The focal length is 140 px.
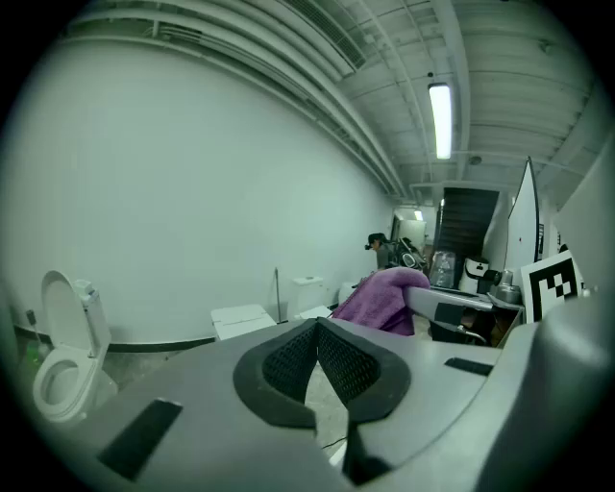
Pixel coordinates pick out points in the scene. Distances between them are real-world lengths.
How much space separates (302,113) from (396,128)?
1.420m

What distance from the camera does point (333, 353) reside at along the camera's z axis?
0.270 feet

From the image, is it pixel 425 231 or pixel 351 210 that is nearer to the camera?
pixel 351 210

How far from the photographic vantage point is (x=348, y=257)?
245.6cm

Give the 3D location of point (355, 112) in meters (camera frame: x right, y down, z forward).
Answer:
(0.499, -1.535, 1.288)

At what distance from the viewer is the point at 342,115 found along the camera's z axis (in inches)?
54.01

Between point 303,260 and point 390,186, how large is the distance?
9.229ft

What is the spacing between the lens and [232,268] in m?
1.216

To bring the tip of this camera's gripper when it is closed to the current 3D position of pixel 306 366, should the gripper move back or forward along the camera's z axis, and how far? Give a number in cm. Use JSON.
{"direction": "back", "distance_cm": 2.5}

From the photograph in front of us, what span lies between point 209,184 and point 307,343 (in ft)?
4.371

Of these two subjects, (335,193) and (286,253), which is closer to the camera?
(286,253)

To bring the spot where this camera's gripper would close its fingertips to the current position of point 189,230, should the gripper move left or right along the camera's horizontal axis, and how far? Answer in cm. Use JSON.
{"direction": "left", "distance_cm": 95.6}

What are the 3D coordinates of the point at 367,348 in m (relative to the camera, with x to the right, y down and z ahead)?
(0.029, 0.052, 0.063)

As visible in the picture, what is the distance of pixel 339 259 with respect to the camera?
2285 mm

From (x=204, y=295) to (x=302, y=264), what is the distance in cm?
110.1

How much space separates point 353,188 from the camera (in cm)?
231.3

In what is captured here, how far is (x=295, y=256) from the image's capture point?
168.5cm

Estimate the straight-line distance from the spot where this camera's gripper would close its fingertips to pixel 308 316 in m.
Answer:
1.295

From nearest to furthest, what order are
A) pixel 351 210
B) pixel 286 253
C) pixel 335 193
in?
pixel 286 253 < pixel 335 193 < pixel 351 210

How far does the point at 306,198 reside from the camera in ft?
5.468

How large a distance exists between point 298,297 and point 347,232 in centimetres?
142.5

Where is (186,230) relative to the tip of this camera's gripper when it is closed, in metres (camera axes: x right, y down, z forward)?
(-0.973, -0.178, 0.812)

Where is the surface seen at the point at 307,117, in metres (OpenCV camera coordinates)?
(-0.045, -1.600, 1.463)

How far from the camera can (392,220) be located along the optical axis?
397.7 centimetres

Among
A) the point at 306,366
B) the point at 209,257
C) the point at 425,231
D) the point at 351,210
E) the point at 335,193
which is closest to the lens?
the point at 306,366

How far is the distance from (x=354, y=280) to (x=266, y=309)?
180.8 cm
